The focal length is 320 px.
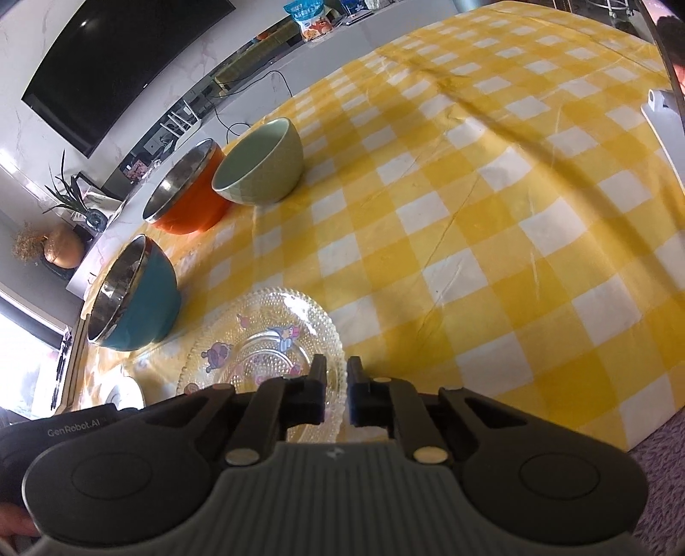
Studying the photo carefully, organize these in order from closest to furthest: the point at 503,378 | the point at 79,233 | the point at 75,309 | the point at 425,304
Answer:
the point at 503,378 < the point at 425,304 < the point at 79,233 < the point at 75,309

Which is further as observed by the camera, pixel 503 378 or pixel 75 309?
pixel 75 309

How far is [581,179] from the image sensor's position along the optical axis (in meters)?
0.14

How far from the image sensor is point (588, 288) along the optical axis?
12.1 centimetres

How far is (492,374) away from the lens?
13.2 cm

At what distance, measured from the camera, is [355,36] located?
1.12m

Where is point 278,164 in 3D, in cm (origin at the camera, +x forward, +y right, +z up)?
(25.7, -4.9, 10.6)

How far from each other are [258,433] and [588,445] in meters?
0.07

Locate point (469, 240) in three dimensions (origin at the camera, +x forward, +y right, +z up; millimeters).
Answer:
(173, 76, 28)

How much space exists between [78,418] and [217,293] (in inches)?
7.04

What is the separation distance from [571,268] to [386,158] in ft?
0.56

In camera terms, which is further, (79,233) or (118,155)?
(79,233)

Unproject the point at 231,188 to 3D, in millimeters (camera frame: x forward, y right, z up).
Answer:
(258, -91, 86)

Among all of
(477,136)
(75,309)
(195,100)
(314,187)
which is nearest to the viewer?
(477,136)

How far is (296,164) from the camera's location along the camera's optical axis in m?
0.28

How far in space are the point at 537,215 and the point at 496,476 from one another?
0.512 feet

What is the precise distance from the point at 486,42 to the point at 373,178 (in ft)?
0.89

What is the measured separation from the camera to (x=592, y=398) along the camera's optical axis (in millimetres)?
99

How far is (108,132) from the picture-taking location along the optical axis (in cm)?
137.5

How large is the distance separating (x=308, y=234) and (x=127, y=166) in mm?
2016

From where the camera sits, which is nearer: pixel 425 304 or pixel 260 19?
pixel 425 304

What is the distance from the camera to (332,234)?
0.24 meters

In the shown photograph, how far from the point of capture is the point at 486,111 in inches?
8.56
